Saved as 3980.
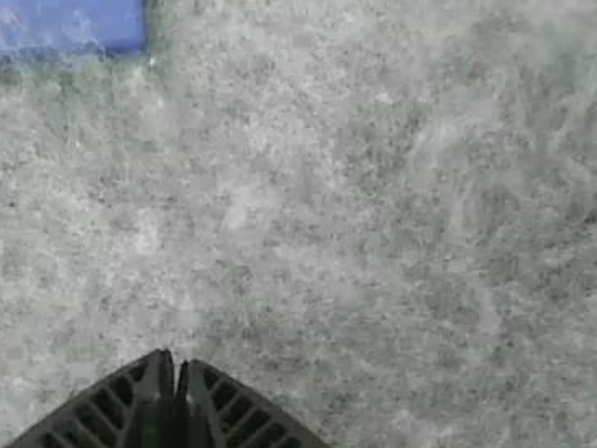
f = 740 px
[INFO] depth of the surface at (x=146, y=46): 14.0 centimeters
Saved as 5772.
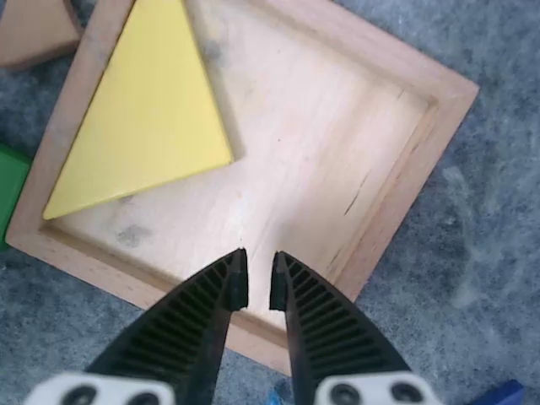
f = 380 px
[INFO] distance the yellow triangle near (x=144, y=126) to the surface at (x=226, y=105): 2.9 centimeters
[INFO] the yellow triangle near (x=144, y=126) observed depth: 12.9 centimeters
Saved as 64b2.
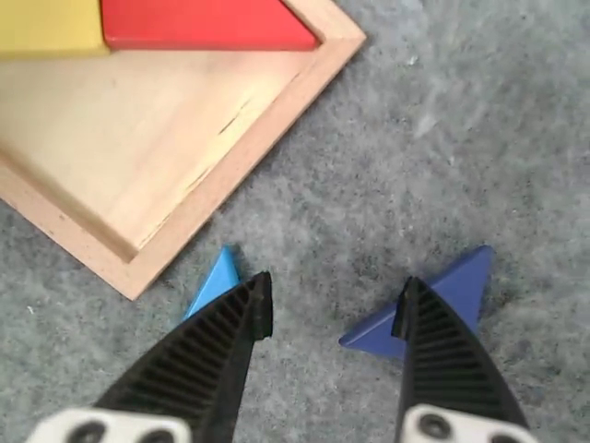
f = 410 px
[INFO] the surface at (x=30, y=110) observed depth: 14.1 centimeters
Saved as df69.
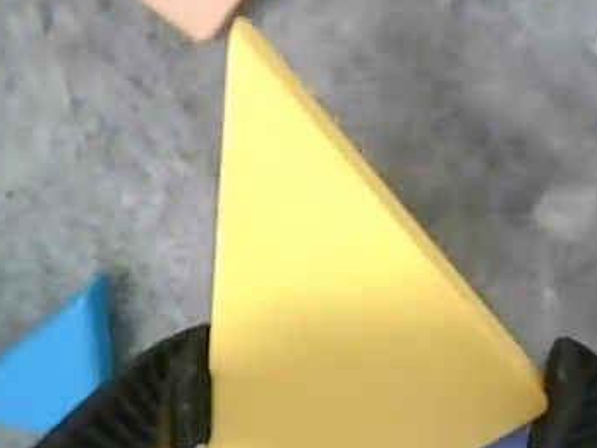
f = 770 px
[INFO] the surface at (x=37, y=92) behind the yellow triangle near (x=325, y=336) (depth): 2.8 centimeters
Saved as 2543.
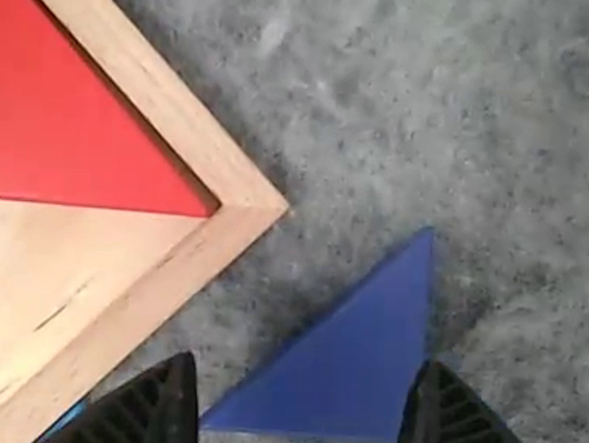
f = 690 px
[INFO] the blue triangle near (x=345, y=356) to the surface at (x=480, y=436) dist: 4.9 centimeters
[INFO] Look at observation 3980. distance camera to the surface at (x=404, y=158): 14.9 centimeters
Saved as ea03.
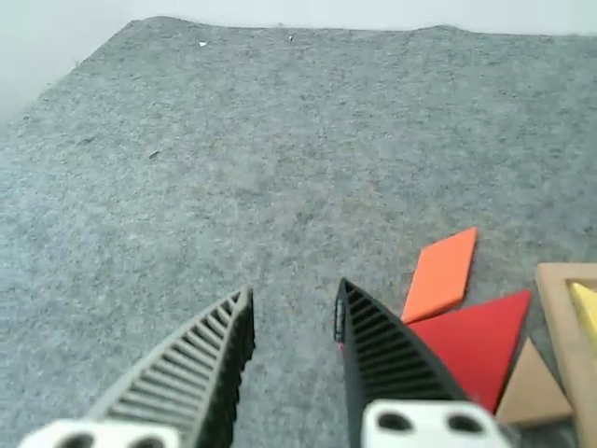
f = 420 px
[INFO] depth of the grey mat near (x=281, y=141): 30.7 centimeters
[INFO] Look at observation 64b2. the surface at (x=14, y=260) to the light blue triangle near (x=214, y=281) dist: 7.2 centimeters
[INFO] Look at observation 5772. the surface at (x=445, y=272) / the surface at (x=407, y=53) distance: 8.1 centimeters
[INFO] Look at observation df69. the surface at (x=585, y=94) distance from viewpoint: 13.3 centimeters
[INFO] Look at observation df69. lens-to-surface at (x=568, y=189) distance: 14.1 centimeters
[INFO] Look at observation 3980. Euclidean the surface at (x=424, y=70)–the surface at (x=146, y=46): 5.5 centimeters
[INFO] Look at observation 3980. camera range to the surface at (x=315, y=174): 14.6 centimeters
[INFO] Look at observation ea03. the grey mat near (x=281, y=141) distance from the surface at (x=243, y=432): 19.5 centimeters
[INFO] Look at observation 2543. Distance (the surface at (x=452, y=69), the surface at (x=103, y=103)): 7.7 centimeters
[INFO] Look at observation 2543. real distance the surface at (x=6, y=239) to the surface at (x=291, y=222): 6.2 centimeters
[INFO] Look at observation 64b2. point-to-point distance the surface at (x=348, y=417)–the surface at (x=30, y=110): 16.2 centimeters
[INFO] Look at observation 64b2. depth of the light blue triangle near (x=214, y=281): 14.8 centimeters
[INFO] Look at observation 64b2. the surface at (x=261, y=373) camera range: 16.1 centimeters
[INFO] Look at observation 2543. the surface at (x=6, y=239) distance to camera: 14.6 centimeters
